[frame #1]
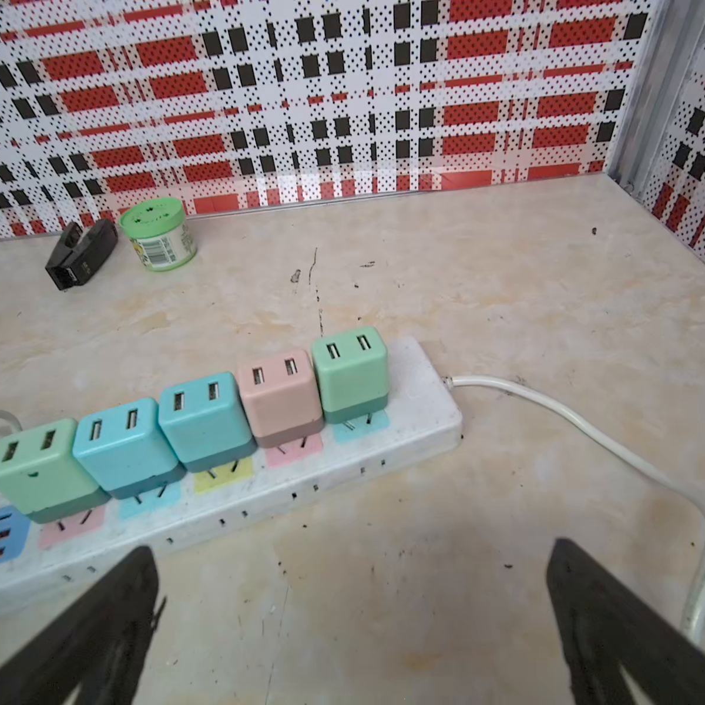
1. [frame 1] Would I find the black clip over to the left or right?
left
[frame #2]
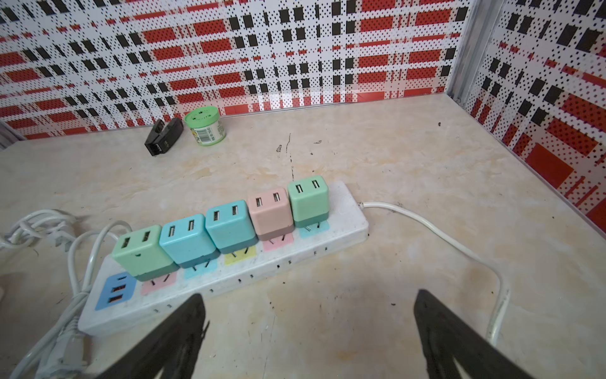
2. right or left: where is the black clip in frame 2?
left
